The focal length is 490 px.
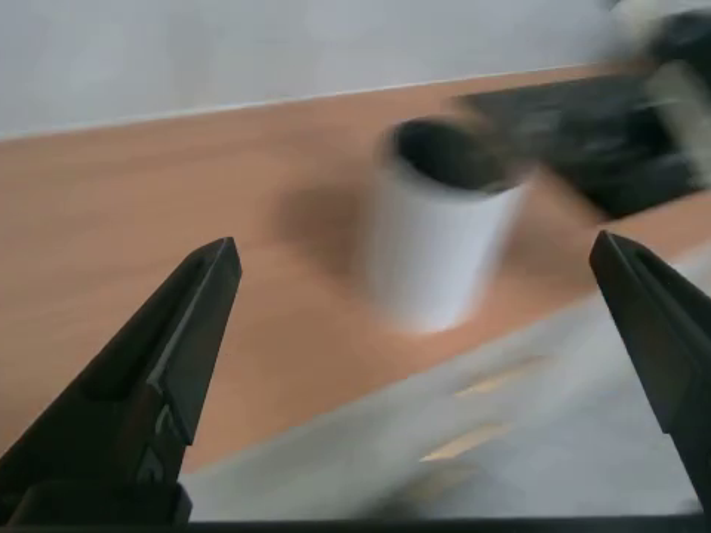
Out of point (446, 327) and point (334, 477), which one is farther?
point (334, 477)

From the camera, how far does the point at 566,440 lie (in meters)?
1.33

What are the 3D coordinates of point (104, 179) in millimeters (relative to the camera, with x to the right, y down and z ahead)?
(-336, -117, 663)

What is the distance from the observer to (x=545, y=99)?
1.01 metres

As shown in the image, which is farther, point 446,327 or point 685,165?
point 685,165

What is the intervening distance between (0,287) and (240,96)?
488 millimetres

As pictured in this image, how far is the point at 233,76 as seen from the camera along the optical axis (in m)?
0.81

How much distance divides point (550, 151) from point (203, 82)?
2.019 ft

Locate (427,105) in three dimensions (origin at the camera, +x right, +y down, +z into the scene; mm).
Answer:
(140, -312, 927)

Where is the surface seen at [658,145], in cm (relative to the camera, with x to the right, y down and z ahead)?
(62.4, -24.9, 95.1)

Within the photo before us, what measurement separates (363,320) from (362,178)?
0.26 meters

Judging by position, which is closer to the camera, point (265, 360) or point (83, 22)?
point (265, 360)

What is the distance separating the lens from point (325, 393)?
478mm

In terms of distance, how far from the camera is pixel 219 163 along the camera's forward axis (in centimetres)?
71.7

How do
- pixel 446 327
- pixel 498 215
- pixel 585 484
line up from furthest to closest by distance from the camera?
1. pixel 585 484
2. pixel 446 327
3. pixel 498 215

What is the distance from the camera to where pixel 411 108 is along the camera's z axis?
910mm

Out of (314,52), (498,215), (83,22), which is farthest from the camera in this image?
(314,52)

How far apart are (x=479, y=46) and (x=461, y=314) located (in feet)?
2.38

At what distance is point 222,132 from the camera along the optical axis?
77.4 centimetres

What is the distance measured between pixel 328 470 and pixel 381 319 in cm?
26.1

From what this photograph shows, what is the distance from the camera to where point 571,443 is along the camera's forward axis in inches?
52.33

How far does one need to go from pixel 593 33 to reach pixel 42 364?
131.1 centimetres

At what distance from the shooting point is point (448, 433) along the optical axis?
0.71 meters
